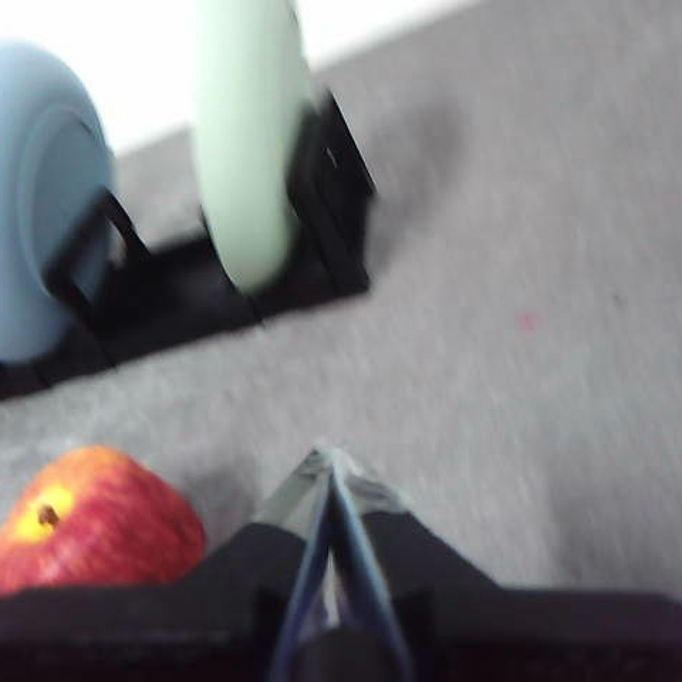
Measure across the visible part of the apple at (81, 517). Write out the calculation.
True size ≈ 6.9 cm
Opposite edges: (5, 523), (192, 509)
Apparent size = √((192 - 5)² + (523 - 509)²) = 188 px
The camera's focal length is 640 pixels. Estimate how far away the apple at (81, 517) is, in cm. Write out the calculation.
Depth = focal length × true size / apparent size = 640 × 6.9 / 188 = 23.5 cm
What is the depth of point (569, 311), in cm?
28.2
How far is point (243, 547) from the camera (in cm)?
8.9
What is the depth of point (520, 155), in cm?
39.0
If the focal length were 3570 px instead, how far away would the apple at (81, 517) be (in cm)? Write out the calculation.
Depth = focal length × true size / apparent size = 3570 × 6.9 / 188 = 131.0 cm
